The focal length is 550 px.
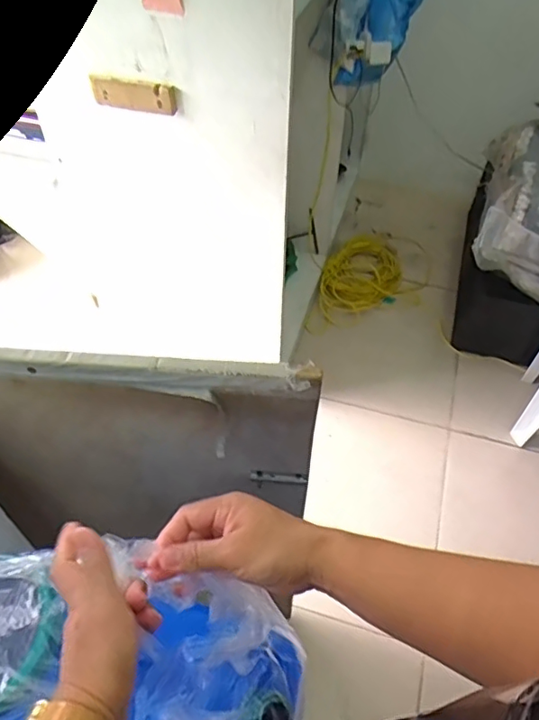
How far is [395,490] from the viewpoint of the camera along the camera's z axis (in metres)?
1.472

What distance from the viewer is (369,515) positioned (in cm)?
142.3

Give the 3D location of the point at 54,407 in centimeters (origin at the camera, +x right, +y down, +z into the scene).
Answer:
(-25.0, 5.5, 63.7)

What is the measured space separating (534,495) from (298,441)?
110.4 cm

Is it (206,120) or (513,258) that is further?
(513,258)

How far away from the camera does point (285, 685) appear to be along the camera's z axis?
426mm

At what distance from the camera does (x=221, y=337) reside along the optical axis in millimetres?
1527

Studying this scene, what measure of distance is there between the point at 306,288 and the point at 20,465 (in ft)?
4.099

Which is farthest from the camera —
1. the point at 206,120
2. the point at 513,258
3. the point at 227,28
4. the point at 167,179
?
the point at 513,258

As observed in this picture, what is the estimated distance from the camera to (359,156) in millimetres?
2213

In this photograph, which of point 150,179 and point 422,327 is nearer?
point 150,179

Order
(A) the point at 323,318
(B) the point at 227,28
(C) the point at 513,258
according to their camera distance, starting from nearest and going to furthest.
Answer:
(B) the point at 227,28, (C) the point at 513,258, (A) the point at 323,318

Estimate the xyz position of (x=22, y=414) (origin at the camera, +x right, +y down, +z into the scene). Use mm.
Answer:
(-297, 66, 658)

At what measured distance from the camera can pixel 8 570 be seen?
45.4 cm

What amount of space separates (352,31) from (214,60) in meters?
0.558

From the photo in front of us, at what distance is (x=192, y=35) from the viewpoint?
0.904 metres

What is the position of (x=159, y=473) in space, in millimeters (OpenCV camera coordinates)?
(-151, 155, 748)

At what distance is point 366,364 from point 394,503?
18.38 inches

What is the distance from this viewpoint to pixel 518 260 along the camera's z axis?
149.9 cm

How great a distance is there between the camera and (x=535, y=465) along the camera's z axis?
154.0cm

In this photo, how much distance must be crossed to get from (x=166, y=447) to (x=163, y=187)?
689mm

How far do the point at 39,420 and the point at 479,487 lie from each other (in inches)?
47.52

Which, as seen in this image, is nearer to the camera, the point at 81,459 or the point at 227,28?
the point at 81,459
